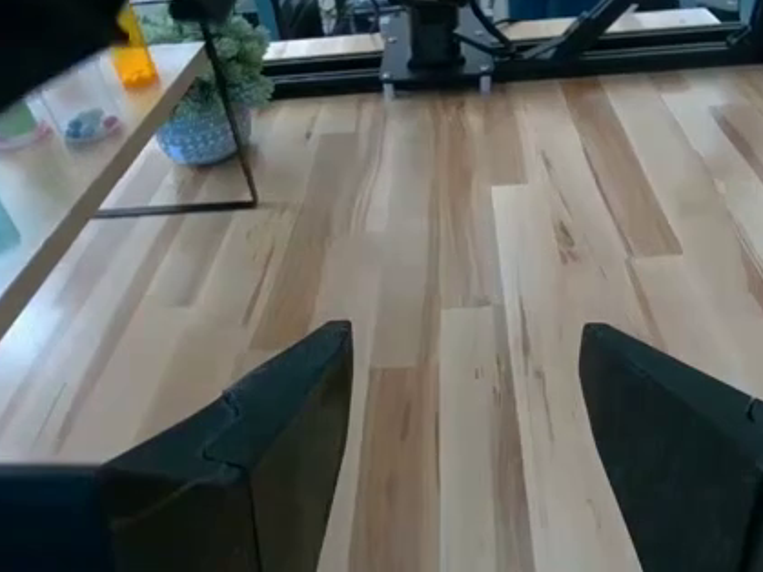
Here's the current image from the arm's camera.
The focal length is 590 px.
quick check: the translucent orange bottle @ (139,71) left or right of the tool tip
Left.

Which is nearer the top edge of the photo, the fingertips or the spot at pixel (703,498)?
The fingertips.

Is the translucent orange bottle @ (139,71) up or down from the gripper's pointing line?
Up.

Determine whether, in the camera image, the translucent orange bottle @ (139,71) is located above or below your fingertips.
Above.

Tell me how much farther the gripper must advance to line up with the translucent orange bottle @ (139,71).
29.3 cm.

